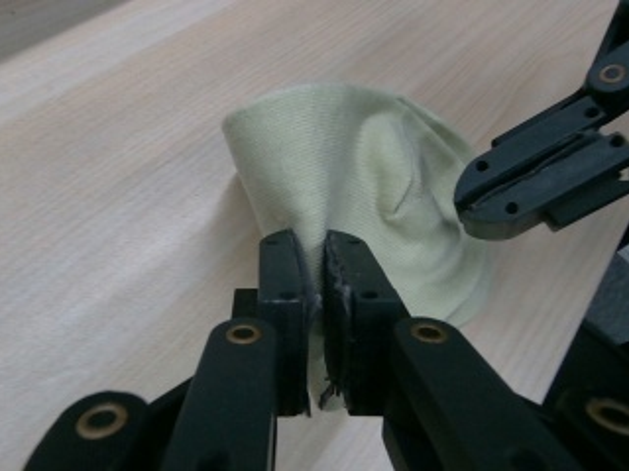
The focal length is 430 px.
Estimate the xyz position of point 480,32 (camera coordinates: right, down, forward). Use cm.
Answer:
(8.5, -10.6, 22.9)

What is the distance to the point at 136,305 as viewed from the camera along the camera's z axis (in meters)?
0.120

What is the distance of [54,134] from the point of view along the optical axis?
0.132 m

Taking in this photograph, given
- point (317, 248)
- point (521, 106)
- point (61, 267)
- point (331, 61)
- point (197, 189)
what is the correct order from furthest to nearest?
point (521, 106)
point (331, 61)
point (197, 189)
point (61, 267)
point (317, 248)

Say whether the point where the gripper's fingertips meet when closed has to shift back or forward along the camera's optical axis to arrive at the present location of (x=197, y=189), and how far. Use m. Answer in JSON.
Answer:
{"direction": "forward", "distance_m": 0.027}

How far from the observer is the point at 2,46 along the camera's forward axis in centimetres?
13.9

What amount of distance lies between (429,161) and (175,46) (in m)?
0.107

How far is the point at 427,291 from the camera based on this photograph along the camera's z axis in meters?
0.125

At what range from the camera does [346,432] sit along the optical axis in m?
0.126

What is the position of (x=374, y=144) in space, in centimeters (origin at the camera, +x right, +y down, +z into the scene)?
(1.7, -2.6, 12.4)

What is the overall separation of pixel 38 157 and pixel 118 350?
0.221 feet

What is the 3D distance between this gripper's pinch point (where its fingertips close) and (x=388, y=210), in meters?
0.025

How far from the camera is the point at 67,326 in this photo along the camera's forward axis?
112mm

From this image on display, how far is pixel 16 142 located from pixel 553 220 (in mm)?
159

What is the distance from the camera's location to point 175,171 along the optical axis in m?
0.141

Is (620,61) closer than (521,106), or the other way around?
(620,61)

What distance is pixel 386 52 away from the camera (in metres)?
0.199

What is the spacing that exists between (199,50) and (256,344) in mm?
140

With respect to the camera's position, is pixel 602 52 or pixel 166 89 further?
pixel 166 89

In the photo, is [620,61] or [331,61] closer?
[620,61]

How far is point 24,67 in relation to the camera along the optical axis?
138 millimetres

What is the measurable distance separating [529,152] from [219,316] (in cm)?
9.7

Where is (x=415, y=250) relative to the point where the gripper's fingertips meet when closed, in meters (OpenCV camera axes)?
(0.029, -0.003, 0.009)

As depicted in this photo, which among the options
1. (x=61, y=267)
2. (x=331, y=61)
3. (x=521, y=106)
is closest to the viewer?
(x=61, y=267)

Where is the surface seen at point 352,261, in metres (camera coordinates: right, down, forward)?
(0.007, 0.005, 0.085)

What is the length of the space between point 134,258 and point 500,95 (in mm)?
183

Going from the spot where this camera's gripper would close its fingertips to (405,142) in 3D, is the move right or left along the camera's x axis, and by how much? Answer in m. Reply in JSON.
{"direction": "right", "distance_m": 0.027}
